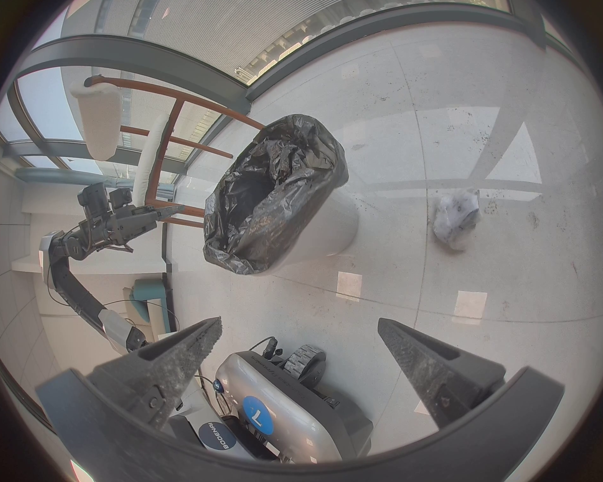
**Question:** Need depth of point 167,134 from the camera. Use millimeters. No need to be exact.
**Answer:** 400

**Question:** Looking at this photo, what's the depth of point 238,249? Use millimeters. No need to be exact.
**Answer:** 228

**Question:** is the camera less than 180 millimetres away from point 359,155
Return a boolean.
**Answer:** False

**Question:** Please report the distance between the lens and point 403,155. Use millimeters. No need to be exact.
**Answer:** 324

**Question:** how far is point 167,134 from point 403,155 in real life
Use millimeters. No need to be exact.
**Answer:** 718

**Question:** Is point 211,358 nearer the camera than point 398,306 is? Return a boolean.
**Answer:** False

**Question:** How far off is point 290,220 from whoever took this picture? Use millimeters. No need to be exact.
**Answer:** 178

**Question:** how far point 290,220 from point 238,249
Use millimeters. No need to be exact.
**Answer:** 100

